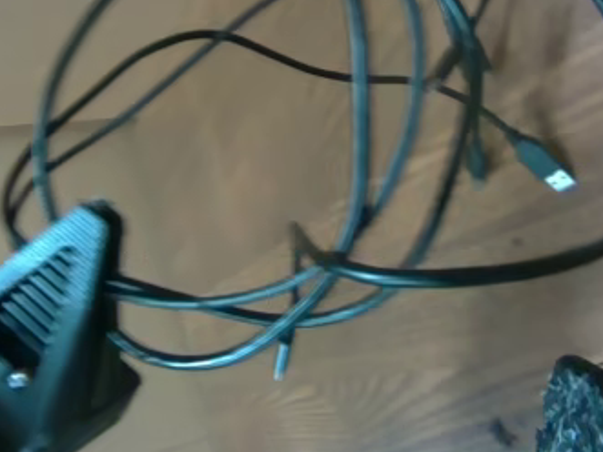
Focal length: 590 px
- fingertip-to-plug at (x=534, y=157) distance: 0.316 m
